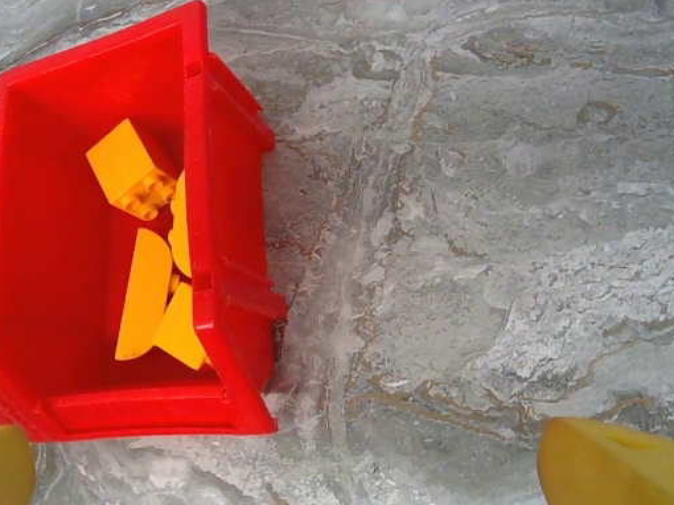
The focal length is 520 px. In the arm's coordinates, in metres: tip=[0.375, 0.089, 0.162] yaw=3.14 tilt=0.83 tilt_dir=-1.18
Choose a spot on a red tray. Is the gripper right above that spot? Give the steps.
Red tray: at (233, 238)
Spot straight below the gripper: (416, 425)
Gap right in the picture: about -0.062 m
Gap up in the picture: about 0.079 m
Picture right, in the arm's axes = (cos(yaw), sin(yaw)) = (cos(3.14), sin(3.14)) = (-1.000, 0.002)
Picture up, in the arm's axes = (-sin(yaw), cos(yaw)) = (-0.002, -1.000)
Move = gap right * picture right + gap up * picture up = -0.062 * (-1.000, 0.002) + 0.079 * (-0.002, -1.000) = (0.062, -0.079) m
New position = tip + move = (0.375, 0.089) + (0.062, -0.079) = (0.437, 0.010) m
Length of the move = sqrt(0.062^2 + (-0.079)^2) = 0.100 m
Lined up (within 0.02 m)? 0.100 >= 0.02, so no
